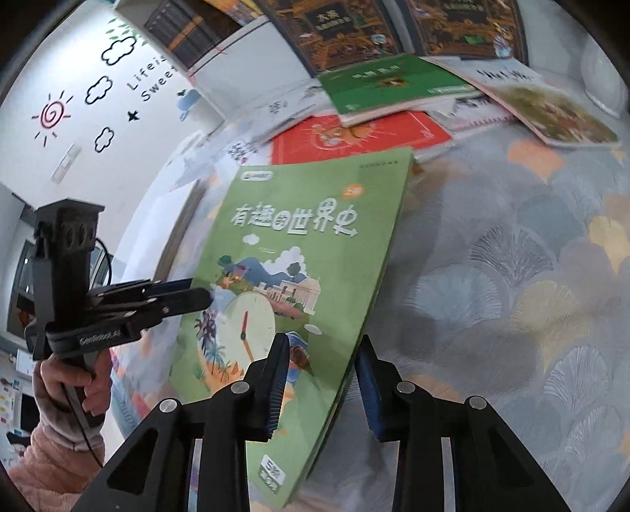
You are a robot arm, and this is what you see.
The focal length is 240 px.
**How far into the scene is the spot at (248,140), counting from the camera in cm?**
31.6 centimetres

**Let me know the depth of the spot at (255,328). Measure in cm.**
15.1 centimetres

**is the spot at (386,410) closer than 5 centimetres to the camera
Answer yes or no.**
No

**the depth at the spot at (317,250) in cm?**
14.0 centimetres

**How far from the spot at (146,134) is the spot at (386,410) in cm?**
188.3 centimetres

